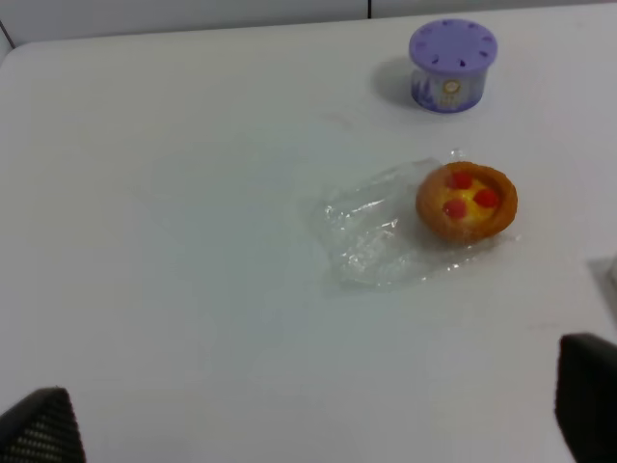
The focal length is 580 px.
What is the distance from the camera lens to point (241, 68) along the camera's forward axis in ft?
2.016

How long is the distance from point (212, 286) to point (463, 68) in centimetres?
28.0

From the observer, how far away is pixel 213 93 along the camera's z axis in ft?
1.935

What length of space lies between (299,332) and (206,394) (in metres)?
0.074

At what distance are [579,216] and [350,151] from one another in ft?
0.637

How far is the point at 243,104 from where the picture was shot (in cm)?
57.5

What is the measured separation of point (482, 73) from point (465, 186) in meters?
0.127

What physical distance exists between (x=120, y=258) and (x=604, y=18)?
1.826 ft

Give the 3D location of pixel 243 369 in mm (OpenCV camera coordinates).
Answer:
(-43, 95, 391)

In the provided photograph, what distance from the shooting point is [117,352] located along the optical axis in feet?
1.328

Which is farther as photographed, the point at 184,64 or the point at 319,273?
the point at 184,64

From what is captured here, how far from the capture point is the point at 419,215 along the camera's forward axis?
45.5 cm

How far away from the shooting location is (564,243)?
1.458 feet

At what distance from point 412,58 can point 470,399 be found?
0.987 feet

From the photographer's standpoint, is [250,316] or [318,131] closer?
[250,316]

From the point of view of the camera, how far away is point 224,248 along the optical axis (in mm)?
460

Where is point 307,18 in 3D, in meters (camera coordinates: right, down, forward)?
(-0.001, -0.232, 0.658)

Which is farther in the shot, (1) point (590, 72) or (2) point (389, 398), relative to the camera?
(1) point (590, 72)

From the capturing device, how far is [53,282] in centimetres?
44.7

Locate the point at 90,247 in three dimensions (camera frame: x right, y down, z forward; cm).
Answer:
(-17.3, 1.6, 46.7)

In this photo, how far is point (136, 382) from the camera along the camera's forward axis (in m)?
0.390
